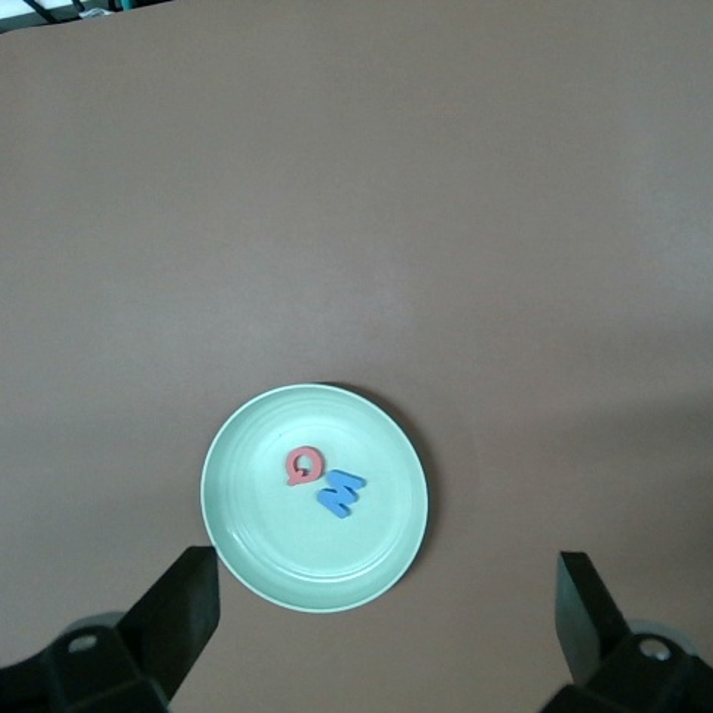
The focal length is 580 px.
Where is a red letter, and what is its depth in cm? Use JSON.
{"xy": [303, 468], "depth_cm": 50.8}
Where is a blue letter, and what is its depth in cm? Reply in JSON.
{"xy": [343, 493], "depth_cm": 50.2}
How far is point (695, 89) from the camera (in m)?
0.46
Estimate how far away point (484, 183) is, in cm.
48.3
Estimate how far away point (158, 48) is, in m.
0.51
